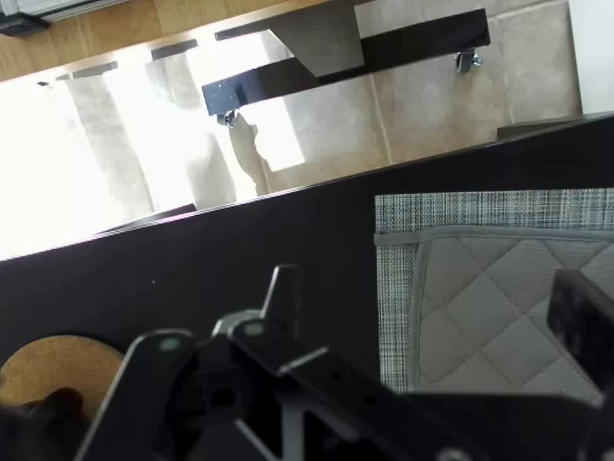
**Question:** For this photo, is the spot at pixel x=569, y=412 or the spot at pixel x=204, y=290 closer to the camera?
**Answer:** spot at pixel x=569, y=412

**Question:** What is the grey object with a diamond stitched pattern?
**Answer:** It is a quilted fabric pad, like a pot holder.

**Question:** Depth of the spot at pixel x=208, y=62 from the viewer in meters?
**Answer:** 1.168

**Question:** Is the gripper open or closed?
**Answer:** It looks open.

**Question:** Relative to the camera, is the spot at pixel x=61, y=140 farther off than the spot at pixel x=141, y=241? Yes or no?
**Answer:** yes

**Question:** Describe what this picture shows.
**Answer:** A black gripper is over a dark table with a woven mat, a grey quilted pad and a round cork piece on it, and beyond the table there is a sunlit tiled floor with a black wheeled base.

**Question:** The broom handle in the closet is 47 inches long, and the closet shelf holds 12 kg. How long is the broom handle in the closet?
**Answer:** The broom handle is 47 inches long.

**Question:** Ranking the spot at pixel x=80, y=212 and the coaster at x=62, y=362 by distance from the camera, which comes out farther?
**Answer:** spot at pixel x=80, y=212

